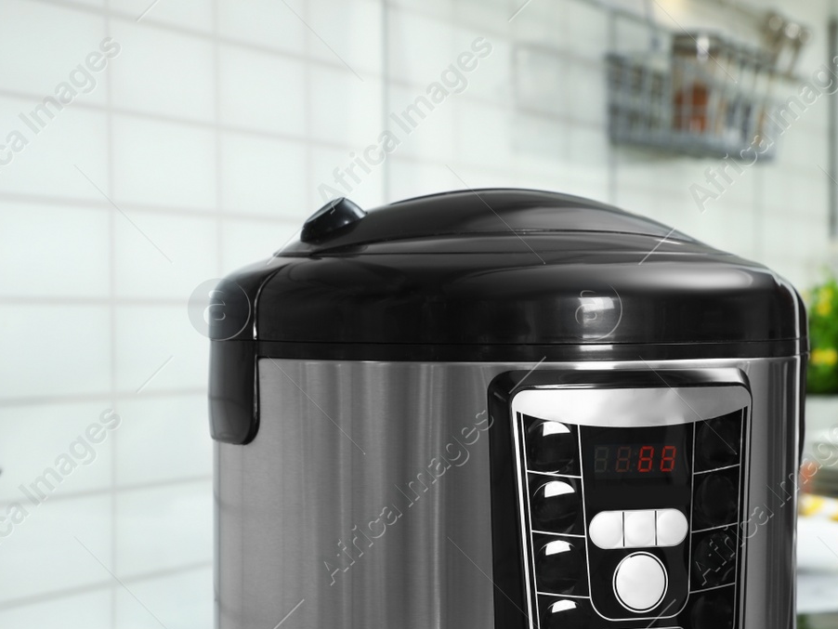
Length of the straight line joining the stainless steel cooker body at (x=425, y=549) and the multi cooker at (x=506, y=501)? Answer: Roughly 2 inches in a straight line.
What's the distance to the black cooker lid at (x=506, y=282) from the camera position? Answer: I'd say 43 inches.
